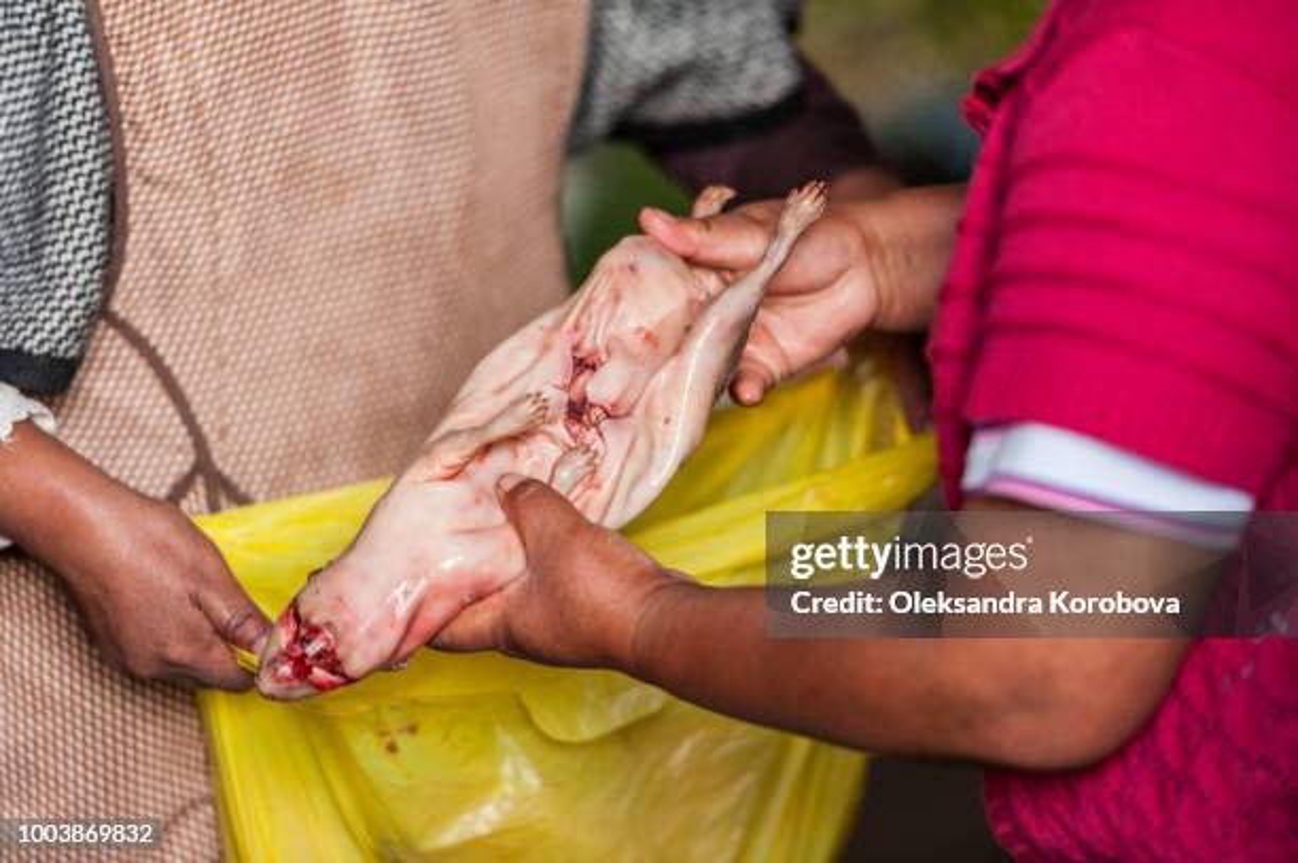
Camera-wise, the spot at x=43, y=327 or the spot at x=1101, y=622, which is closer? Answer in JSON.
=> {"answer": "spot at x=1101, y=622"}
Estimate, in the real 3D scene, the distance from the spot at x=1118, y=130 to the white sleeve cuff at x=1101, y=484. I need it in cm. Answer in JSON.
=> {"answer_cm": 15.3}
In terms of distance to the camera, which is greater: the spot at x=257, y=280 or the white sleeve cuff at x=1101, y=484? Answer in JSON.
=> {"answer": "spot at x=257, y=280"}
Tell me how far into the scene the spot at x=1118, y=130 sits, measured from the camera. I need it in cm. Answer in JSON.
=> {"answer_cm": 102.1}
